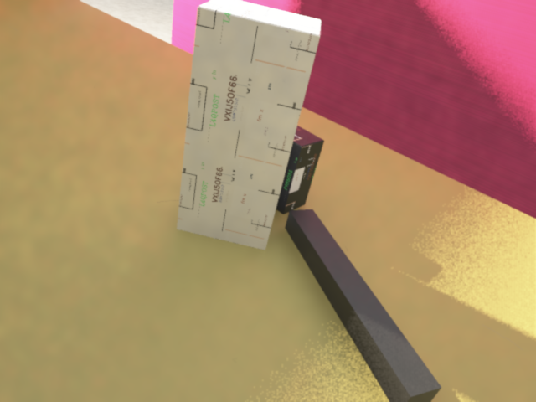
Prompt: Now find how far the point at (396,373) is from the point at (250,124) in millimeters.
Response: Approximately 156 mm

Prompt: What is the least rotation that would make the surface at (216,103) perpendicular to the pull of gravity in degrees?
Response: Approximately 90 degrees

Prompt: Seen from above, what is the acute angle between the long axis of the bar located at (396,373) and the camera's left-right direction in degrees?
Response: Approximately 69 degrees

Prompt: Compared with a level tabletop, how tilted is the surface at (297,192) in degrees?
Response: Approximately 90 degrees

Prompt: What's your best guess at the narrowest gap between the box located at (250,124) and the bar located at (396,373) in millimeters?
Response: Approximately 11 mm

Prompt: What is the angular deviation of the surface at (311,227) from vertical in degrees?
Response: Approximately 90 degrees

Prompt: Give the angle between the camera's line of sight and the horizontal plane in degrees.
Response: Approximately 33 degrees

